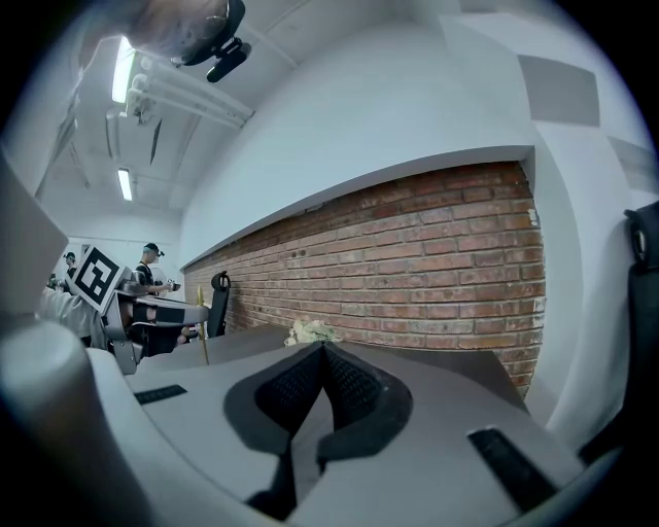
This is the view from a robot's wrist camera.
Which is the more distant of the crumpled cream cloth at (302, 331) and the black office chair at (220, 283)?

Looks like the black office chair.

